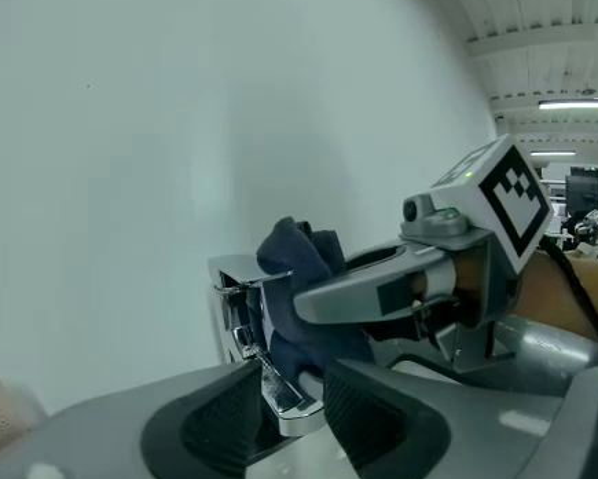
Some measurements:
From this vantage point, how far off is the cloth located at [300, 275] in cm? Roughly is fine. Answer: 13 centimetres.
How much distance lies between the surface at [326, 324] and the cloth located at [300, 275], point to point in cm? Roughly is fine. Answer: 4 centimetres.
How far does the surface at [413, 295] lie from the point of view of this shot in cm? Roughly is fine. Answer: 11 centimetres.
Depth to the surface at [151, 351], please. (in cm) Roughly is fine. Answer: 18 centimetres.
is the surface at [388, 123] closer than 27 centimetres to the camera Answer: No.
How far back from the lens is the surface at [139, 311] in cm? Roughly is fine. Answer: 18 centimetres.
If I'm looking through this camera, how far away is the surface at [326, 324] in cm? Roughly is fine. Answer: 13 centimetres.
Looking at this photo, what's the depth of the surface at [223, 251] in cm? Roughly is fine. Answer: 24 centimetres.
